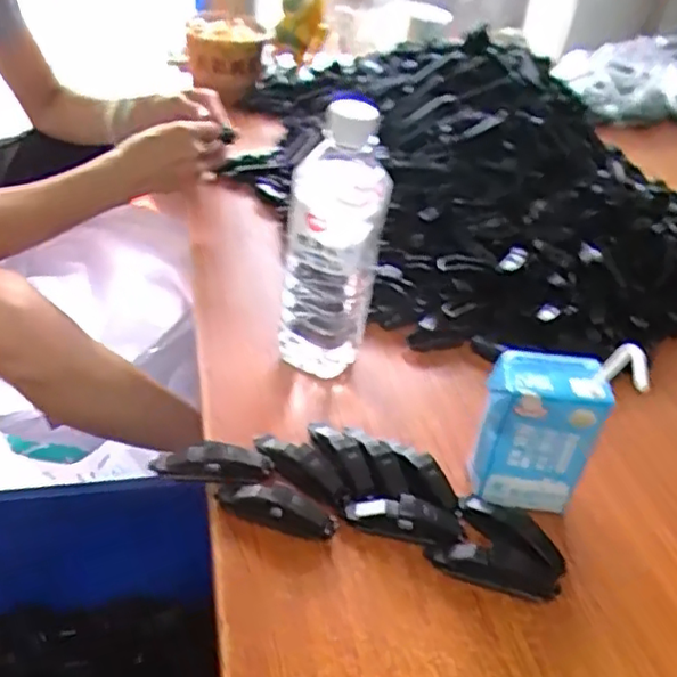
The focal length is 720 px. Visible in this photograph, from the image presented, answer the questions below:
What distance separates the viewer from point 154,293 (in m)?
1.030

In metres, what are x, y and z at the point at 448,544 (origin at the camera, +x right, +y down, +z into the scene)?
(0.070, 0.131, 0.461)

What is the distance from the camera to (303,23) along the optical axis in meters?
1.157

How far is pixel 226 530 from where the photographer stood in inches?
18.12

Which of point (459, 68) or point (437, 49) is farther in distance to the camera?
point (437, 49)

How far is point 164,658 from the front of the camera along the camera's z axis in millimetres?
863

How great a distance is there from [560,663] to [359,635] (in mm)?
116

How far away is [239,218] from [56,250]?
32.5cm

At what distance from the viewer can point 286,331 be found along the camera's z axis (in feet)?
2.027

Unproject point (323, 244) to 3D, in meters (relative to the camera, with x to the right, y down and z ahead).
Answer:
(-0.011, -0.068, 0.521)

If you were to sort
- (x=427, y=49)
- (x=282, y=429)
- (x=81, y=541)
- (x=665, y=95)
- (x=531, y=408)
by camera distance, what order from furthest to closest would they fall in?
1. (x=665, y=95)
2. (x=427, y=49)
3. (x=81, y=541)
4. (x=282, y=429)
5. (x=531, y=408)

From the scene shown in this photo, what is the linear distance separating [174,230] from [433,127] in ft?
1.305

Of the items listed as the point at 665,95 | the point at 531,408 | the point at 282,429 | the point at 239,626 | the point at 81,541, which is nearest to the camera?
the point at 239,626

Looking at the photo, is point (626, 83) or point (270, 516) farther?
point (626, 83)

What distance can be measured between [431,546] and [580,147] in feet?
1.960

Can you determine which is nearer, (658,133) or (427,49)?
(427,49)

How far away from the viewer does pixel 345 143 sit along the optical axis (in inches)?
19.77

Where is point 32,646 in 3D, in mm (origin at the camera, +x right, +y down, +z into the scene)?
(-368, 371, 870)

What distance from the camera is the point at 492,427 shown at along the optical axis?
1.553 feet

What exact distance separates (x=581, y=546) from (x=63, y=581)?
653mm

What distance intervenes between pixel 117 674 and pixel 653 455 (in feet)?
2.134

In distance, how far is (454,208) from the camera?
2.445 ft

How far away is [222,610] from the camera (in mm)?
419
